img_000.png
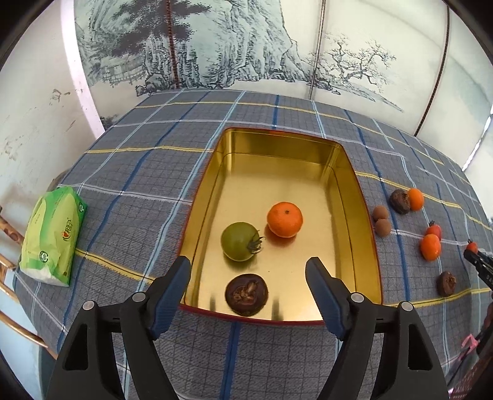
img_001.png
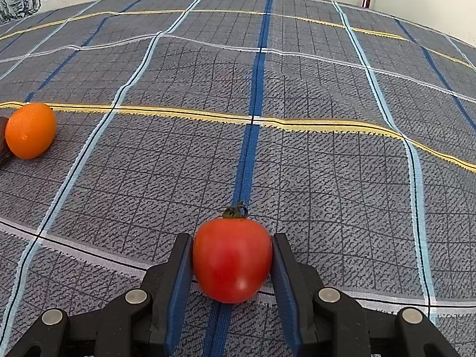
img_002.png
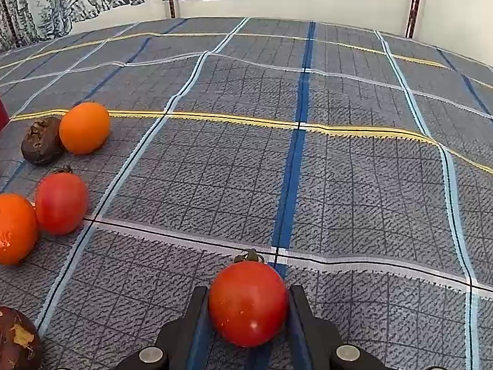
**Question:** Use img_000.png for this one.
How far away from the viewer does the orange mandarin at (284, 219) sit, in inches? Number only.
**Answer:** 7.4

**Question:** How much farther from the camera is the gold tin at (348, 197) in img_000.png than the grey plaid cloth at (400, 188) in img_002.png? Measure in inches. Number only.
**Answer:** 2.0

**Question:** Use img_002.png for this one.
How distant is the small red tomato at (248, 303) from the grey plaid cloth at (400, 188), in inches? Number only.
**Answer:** 4.9

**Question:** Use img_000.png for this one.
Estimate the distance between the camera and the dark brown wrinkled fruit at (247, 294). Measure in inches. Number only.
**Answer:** 5.7

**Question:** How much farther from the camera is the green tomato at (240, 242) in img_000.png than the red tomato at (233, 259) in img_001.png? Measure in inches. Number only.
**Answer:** 2.7

